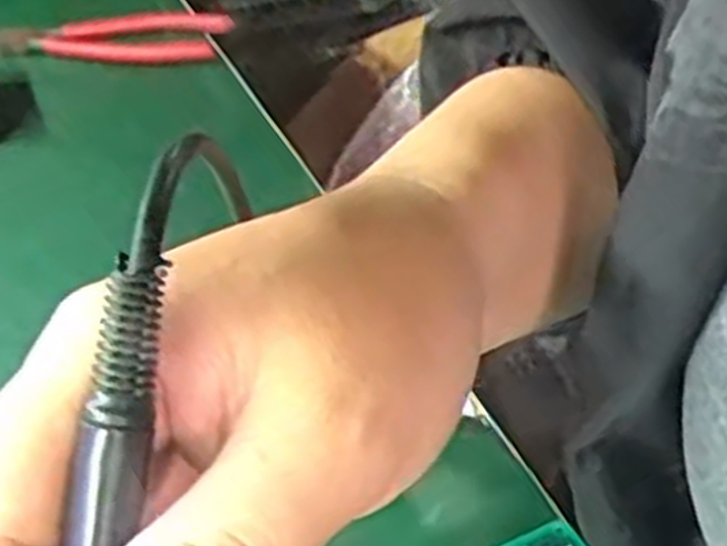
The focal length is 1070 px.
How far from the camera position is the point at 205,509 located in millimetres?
181

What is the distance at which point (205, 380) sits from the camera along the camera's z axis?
7.55 inches

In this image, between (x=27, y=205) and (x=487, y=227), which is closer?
(x=487, y=227)

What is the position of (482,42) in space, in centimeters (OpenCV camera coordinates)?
(3.8, -7.4, 34.6)

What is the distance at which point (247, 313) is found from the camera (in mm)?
195

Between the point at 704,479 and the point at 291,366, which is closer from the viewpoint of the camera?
the point at 291,366

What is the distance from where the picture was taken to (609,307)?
10.09 inches

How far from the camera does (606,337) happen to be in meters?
0.26

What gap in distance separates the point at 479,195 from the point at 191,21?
400 millimetres

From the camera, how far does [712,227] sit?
0.755 feet

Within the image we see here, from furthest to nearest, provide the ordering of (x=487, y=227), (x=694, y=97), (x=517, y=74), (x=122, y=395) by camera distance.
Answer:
(x=517, y=74)
(x=487, y=227)
(x=694, y=97)
(x=122, y=395)

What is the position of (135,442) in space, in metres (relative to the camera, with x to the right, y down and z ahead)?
(-0.038, 0.028, 0.181)

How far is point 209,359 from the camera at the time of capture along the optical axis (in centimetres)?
19.2

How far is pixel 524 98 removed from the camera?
0.29 metres

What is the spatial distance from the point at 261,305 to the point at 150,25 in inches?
18.23

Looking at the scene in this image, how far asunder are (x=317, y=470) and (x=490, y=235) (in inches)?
3.26

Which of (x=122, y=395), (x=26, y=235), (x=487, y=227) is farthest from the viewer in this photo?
(x=26, y=235)

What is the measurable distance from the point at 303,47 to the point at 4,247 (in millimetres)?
651

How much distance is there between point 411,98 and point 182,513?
616mm

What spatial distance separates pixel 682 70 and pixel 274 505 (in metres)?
0.12

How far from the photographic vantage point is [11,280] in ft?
1.54

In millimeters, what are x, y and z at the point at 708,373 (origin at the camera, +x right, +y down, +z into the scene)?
(78, 23, 239)

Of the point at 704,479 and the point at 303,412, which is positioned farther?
the point at 704,479
